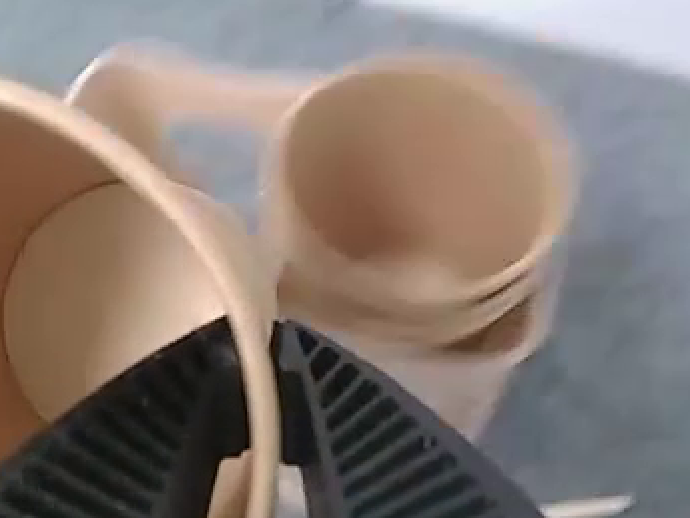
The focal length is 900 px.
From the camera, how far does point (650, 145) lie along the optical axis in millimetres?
454

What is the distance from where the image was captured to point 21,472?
0.093m

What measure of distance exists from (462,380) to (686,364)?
19.7cm

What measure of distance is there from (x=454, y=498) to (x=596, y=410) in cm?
30.7

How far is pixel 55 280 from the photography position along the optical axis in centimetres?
18.6

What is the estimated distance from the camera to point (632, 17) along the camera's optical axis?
48.8cm

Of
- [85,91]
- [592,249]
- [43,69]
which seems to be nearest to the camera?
[85,91]

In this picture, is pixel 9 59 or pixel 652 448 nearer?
pixel 652 448

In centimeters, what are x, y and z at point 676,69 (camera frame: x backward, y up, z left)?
(-48.0, 10.1, -17.8)

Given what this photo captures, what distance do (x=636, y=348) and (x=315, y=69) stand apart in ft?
0.699

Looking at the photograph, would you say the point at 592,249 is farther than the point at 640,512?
Yes

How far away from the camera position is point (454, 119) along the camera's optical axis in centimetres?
25.0

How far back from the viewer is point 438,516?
0.093 meters

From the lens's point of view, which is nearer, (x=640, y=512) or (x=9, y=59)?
(x=640, y=512)

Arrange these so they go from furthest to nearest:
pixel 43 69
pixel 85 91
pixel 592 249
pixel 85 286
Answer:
pixel 43 69, pixel 592 249, pixel 85 91, pixel 85 286

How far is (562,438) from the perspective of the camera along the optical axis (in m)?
0.379

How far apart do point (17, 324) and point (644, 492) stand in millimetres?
271

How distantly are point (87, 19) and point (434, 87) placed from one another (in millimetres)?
315

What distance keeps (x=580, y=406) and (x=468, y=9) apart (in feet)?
0.792

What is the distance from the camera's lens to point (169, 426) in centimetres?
10.4

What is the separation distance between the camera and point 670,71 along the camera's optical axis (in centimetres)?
47.8

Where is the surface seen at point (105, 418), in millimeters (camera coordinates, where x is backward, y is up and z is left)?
(-102, -18, 27)

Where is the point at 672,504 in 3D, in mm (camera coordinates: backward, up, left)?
(-366, -95, -127)
